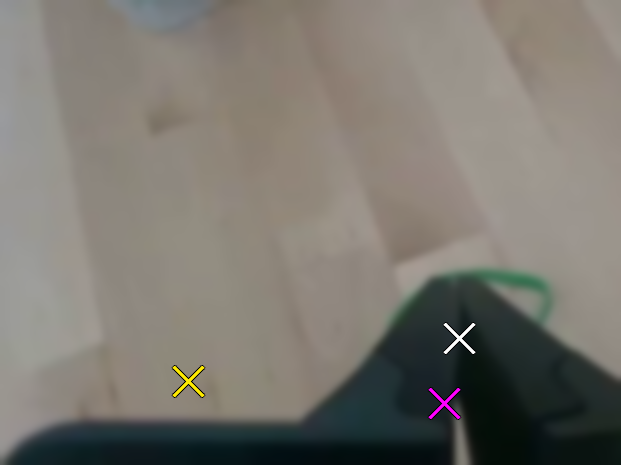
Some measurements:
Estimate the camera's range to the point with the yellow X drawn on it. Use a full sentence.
The point with the yellow X drawn on it is at a depth of 27.3 centimeters.
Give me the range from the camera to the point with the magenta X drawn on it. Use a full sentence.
Measured from the camera, the point with the magenta X drawn on it is 6.1 centimeters away.
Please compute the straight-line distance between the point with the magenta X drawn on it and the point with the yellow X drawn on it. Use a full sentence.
distance from the point with the magenta X drawn on it to the point with the yellow X drawn on it is roughly 22.8 centimeters
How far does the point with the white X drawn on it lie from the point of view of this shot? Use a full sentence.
The distance between the lens and the point with the white X drawn on it is 8.2 centimeters.
